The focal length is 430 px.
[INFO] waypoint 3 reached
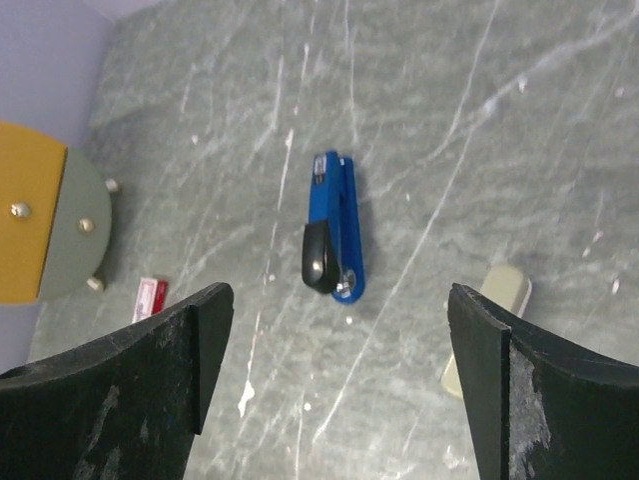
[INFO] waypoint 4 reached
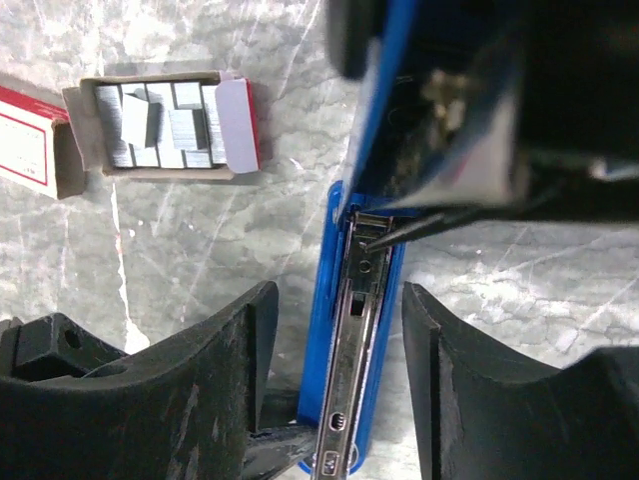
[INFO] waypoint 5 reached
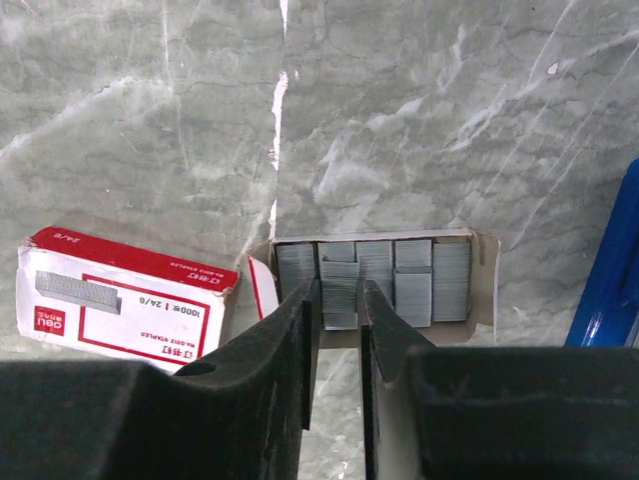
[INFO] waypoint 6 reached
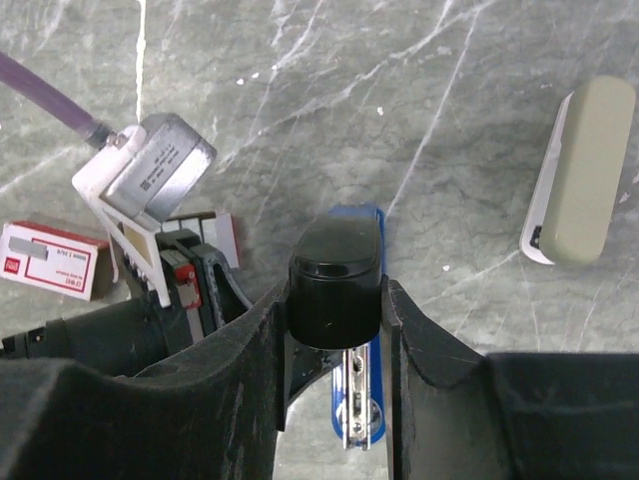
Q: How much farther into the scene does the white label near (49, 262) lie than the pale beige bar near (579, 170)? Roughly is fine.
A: About 85 millimetres.
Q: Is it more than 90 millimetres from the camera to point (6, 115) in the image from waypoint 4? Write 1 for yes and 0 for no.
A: 1
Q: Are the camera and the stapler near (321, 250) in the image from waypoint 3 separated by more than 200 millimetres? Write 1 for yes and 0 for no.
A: 1
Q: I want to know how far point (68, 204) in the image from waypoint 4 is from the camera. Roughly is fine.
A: About 232 millimetres.
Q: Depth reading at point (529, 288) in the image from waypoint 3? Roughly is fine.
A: About 319 millimetres.
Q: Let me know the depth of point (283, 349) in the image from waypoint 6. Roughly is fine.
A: About 128 millimetres.
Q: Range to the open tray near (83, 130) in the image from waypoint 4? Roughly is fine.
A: About 193 millimetres.
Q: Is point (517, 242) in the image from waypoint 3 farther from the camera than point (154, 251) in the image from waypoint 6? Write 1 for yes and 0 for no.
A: 1
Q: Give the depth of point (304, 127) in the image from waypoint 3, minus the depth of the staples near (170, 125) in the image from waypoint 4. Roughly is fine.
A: 324 millimetres.
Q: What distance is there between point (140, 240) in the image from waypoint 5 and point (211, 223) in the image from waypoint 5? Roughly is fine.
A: About 27 millimetres.
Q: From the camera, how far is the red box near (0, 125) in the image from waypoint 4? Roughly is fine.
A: About 207 millimetres.
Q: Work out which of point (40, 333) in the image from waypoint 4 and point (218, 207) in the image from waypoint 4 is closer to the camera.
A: Point (40, 333) in the image from waypoint 4.
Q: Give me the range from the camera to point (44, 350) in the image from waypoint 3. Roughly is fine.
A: About 749 millimetres.
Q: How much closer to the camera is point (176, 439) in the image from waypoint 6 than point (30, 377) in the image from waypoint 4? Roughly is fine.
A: 92 millimetres.
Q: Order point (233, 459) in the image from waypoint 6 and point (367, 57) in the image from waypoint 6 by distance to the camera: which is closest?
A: Point (233, 459) in the image from waypoint 6.
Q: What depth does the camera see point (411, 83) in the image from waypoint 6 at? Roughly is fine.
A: About 269 millimetres.
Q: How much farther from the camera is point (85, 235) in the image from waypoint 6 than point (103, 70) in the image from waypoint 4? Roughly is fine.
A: 113 millimetres.
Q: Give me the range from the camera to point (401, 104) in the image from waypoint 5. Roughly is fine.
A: About 136 millimetres.
